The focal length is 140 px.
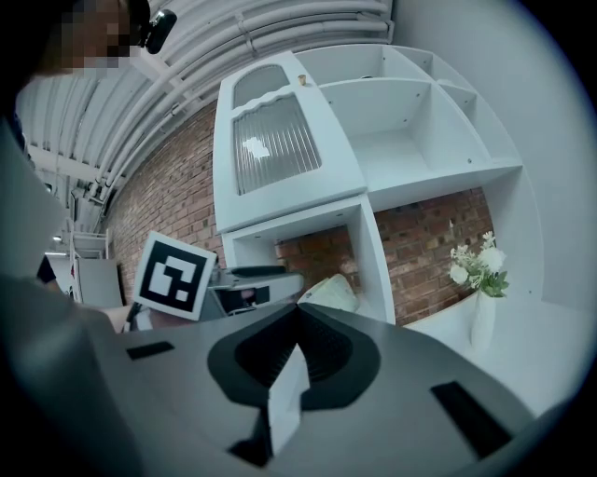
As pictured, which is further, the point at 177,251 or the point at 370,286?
the point at 370,286

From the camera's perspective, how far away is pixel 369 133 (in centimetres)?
46.9

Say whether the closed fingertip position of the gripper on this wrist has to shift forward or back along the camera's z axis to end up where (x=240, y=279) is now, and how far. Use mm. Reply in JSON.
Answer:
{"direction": "forward", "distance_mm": 47}

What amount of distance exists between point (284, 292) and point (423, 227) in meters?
0.609

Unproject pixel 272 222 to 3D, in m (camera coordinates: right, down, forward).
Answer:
(-0.047, -0.024, 0.255)

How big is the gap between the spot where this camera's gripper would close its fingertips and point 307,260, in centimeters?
45.0

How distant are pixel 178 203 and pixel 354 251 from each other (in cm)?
104.3

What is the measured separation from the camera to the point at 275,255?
49.1 centimetres

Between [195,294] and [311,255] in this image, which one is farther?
[311,255]

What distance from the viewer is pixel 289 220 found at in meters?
0.249

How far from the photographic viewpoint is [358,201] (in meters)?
0.226

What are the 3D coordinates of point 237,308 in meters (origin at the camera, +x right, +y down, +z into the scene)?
(-0.068, 0.083, 0.140)

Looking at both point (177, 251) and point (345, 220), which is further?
point (345, 220)

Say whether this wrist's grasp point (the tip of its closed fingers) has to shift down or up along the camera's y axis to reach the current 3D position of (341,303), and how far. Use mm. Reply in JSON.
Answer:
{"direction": "down", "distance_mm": 96}

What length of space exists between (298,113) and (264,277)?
34.3 centimetres

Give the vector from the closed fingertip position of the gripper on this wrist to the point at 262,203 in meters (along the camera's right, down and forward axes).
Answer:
(-0.059, -0.111, 0.143)

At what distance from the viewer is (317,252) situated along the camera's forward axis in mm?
547

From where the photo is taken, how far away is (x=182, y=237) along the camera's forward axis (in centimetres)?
71.3

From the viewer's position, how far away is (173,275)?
95 mm

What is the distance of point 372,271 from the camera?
0.817 ft

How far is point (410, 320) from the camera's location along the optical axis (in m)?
0.443

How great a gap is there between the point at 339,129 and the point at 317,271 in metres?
0.466

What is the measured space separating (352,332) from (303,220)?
0.692 feet

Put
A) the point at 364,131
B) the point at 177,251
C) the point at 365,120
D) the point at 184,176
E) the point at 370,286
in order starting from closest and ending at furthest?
the point at 177,251 < the point at 370,286 < the point at 365,120 < the point at 364,131 < the point at 184,176

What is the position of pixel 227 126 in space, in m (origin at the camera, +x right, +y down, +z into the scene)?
(-0.191, -0.292, 0.299)

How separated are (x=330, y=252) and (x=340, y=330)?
19.05 inches

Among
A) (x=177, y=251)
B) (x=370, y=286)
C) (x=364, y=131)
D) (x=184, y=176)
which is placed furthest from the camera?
(x=184, y=176)
